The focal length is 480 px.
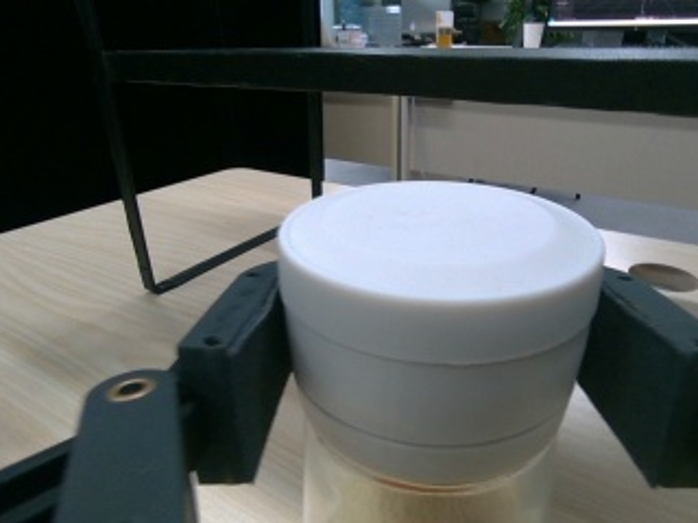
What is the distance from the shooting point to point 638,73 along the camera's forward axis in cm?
12.1

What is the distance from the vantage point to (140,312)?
28.9cm

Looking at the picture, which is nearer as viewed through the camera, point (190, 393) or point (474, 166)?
point (190, 393)

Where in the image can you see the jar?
[439,317]

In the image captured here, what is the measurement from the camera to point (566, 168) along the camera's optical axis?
1.261m

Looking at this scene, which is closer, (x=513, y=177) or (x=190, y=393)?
(x=190, y=393)

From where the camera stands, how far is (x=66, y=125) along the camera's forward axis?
978mm

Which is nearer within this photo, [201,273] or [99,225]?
[201,273]

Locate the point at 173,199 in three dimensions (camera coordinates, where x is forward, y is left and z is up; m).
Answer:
(0.483, 0.172, 0.061)

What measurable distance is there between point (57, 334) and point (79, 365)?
0.037m

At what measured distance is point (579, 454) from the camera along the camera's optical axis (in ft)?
0.588

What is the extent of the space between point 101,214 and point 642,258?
44.8 cm

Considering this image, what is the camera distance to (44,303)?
301 millimetres

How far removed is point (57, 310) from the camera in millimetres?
294

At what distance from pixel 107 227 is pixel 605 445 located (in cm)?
39.2

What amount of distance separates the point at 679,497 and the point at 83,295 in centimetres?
32.7

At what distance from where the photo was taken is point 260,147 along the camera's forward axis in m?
1.312

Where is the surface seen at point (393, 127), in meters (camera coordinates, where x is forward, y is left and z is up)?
(1.453, -0.140, 0.413)
